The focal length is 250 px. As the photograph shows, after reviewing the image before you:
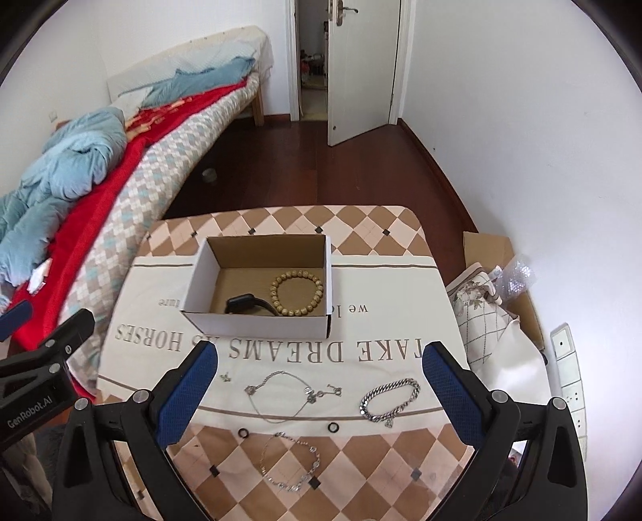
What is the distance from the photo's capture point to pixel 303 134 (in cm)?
168.6

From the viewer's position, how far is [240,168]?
139.7 centimetres

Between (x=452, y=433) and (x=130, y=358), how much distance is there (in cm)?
47.2

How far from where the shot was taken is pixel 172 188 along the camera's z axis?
61.1 centimetres

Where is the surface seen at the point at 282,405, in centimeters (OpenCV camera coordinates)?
(-4.4, 16.0, 26.6)

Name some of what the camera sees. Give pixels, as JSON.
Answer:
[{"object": "heavy bracelet", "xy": [389, 401]}, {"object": "thin chain", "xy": [281, 395]}]

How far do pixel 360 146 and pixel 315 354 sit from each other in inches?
63.53

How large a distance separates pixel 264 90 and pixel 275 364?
2.129 meters

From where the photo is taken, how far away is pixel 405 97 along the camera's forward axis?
5.331 feet

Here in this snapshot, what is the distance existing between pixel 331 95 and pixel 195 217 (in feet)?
4.215

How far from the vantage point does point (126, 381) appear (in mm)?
263

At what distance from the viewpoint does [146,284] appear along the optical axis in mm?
367

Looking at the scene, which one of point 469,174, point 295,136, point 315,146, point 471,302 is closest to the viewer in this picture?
point 471,302

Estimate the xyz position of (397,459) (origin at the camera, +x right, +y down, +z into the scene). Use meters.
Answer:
(0.093, 0.222, 0.221)

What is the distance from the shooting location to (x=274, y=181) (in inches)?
50.83

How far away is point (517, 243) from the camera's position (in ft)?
2.274

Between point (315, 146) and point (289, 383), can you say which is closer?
point (289, 383)

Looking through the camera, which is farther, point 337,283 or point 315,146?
point 315,146
